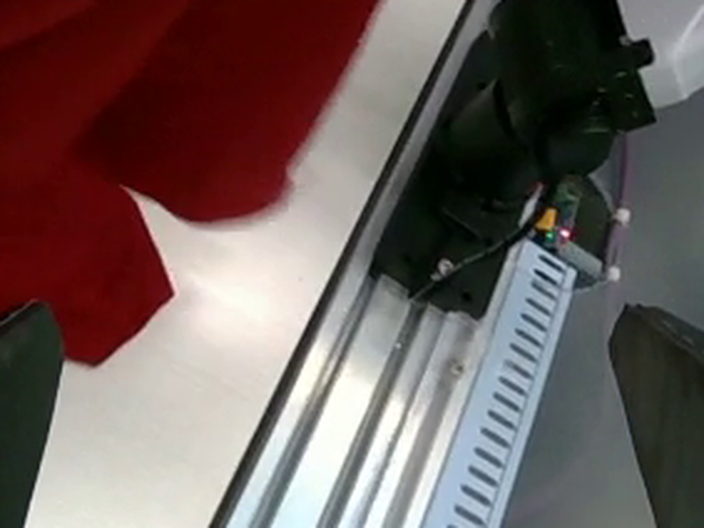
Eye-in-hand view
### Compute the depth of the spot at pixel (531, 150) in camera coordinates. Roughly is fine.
49 cm

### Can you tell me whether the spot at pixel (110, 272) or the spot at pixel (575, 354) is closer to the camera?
the spot at pixel (110, 272)

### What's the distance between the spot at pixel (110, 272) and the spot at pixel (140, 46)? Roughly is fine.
17 cm

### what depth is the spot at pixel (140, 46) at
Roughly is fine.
30 cm

